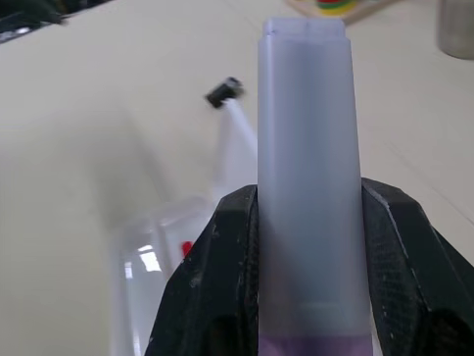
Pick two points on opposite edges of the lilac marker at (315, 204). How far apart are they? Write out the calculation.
True size: about 2.4 cm
Endpoints: (259, 204), (360, 204)
Size in the image = 360 - 259 = 101 px
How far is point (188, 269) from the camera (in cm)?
6.8
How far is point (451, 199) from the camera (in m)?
0.288
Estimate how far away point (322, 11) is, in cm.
49.1
